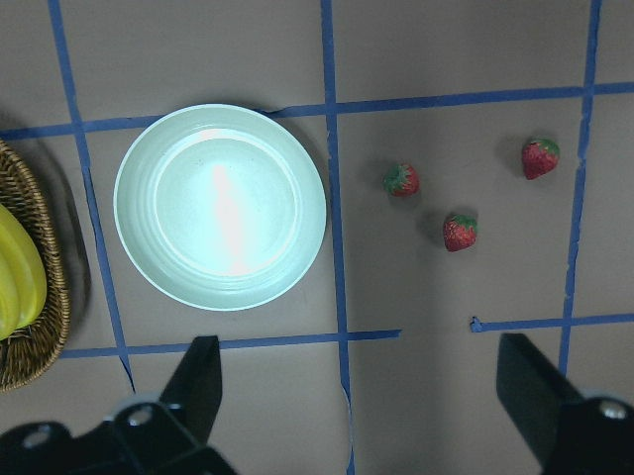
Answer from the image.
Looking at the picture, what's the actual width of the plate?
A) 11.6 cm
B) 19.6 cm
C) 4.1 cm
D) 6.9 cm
B)
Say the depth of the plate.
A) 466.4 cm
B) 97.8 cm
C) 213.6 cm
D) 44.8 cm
D)
